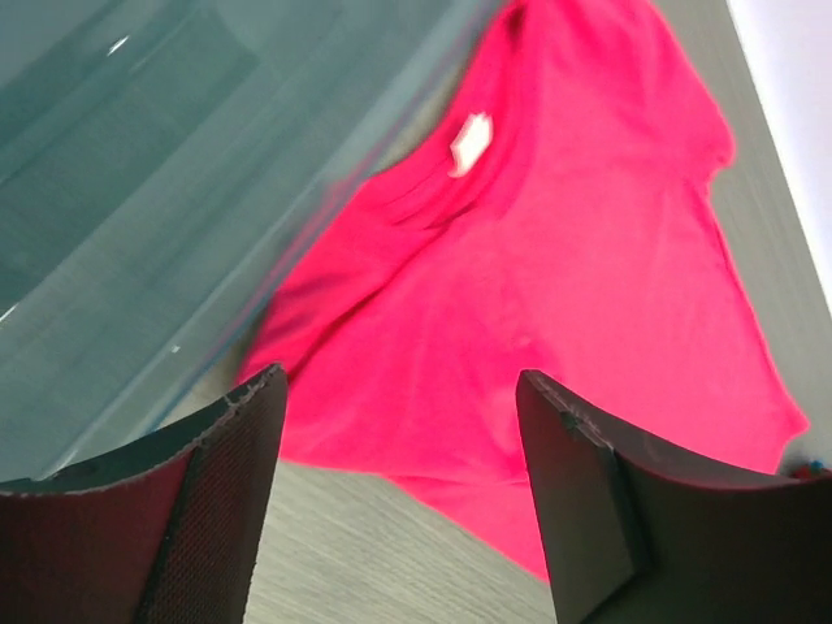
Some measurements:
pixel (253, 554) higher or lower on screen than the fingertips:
Lower.
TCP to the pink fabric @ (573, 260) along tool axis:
7.1 inches.
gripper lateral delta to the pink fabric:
4.6 inches right.
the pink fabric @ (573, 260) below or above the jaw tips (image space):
Above.
